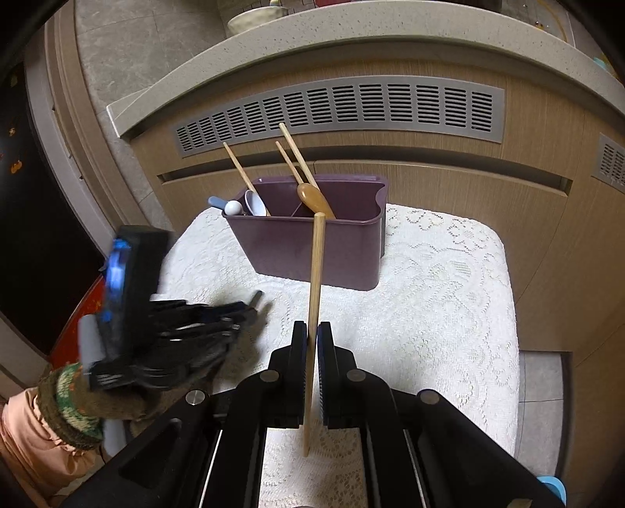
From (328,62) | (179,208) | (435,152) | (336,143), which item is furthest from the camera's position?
(179,208)

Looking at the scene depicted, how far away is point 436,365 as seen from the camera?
0.197m

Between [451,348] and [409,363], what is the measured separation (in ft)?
0.160

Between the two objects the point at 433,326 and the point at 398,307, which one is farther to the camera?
the point at 398,307

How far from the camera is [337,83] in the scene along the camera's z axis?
0.821 feet

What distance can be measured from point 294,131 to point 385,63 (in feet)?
0.560

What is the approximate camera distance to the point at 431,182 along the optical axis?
0.308 meters

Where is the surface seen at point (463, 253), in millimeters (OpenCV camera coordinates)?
(206, -16, 280)

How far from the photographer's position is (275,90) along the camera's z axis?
281 mm

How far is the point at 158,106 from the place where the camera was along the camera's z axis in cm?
31.8

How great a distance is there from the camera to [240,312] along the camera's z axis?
23.2 centimetres

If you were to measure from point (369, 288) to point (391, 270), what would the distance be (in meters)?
0.042

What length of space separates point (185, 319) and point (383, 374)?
0.648 feet

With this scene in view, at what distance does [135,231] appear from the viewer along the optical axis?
4.29 inches

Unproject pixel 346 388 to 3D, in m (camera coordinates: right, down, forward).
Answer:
(0.012, 0.044, 0.078)

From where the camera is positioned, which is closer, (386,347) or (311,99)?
(386,347)

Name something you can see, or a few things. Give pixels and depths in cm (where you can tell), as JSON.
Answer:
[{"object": "wooden chopstick", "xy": [317, 266]}, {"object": "grey vent grille", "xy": [340, 109], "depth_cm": 27.8}, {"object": "stone counter", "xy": [350, 21]}]

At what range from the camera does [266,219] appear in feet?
0.794
